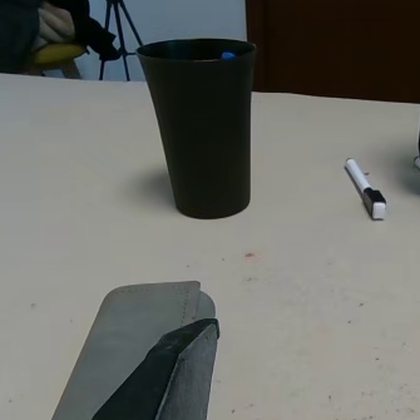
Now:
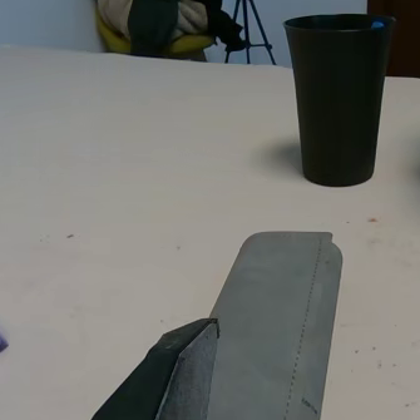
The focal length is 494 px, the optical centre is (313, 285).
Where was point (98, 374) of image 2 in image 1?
out of view
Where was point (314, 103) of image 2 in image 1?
[177, 135]
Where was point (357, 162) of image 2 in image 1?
[231, 192]
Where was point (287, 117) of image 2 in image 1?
[159, 141]
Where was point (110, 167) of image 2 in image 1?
out of view
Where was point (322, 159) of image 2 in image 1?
[194, 192]
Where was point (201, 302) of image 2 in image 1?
[60, 371]
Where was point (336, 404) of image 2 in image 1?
out of view
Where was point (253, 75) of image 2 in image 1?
[123, 94]
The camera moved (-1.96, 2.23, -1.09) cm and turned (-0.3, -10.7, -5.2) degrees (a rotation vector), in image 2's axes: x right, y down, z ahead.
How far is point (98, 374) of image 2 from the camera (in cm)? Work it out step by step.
In image 1: out of view, so can't triangulate
Estimated depth ≈ 23.0 cm
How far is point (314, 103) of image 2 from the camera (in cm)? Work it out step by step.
In image 1: (177, 135)
Lens distortion: small
Without the rotation = (177, 135) rotated by (0.3, 10.7, 5.2) degrees = (286, 129)
Disparity in x = 286 − 314 = -28 px
Pixels from centre = 286 − 313 = -27 px
Depth = (focal length × move right − pixels from centre × move ahead) ÷ disparity = (494 × (-1.96) − (-27) × (-1.09)) ÷ (-28) = (-968.24 − 29.43) ÷ (-28) = -997.67 ÷ (-28) = 35.6 cm
